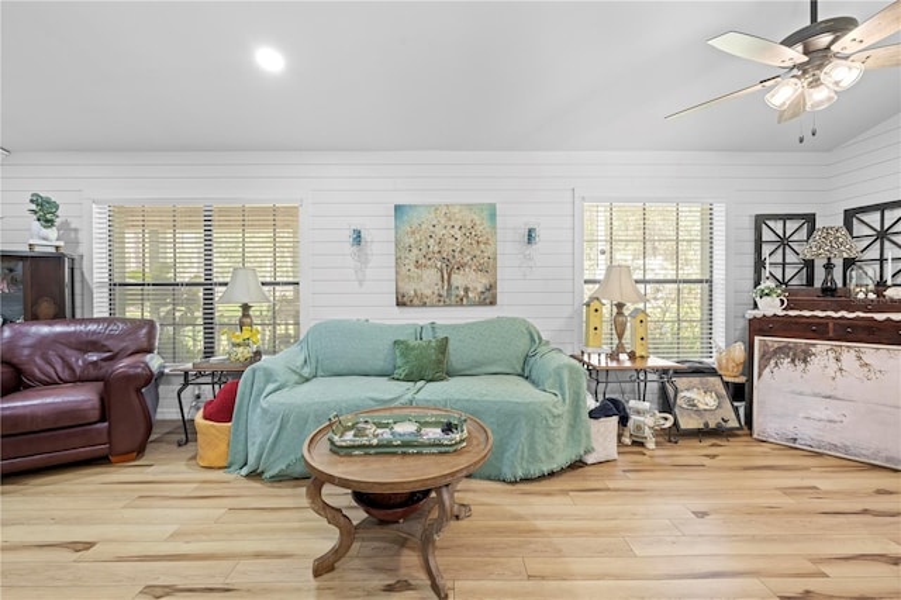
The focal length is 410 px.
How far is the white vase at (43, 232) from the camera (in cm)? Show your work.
Opposite edges: (30, 231), (58, 231)
Physical span: about 23.6 cm
Apparent span = 58 - 30 = 28 px
Depth = focal length * physical span / apparent span = 410 * 23.6 / 28 = 345.6 cm
